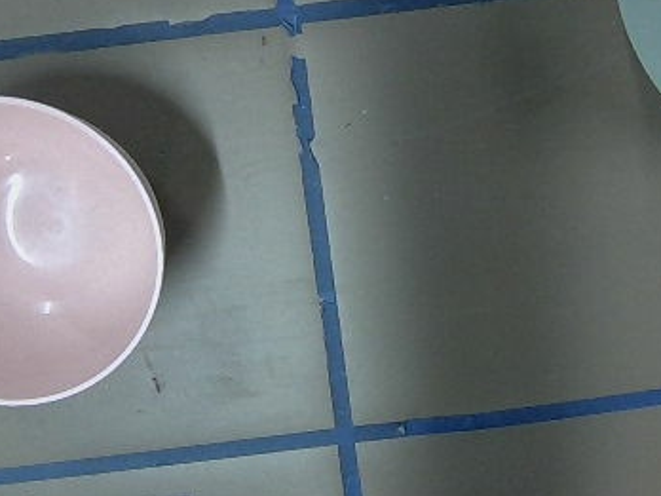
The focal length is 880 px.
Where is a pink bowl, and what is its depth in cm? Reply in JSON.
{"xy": [6, 232], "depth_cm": 46.7}
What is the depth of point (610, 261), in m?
0.49
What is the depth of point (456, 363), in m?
0.50
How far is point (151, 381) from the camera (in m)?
0.50
